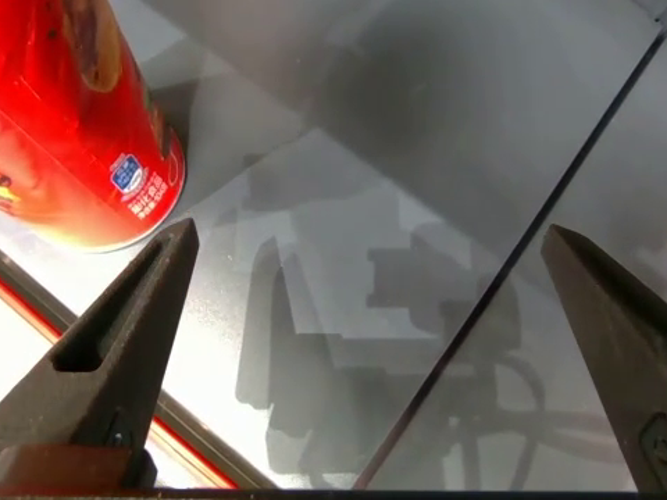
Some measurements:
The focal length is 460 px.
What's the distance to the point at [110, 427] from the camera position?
74 millimeters

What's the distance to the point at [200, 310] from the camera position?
183 millimeters

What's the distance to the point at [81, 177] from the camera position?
132 millimeters

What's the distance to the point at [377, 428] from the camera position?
174 millimeters

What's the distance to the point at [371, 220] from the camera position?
188 millimeters

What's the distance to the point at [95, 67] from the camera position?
115 millimeters

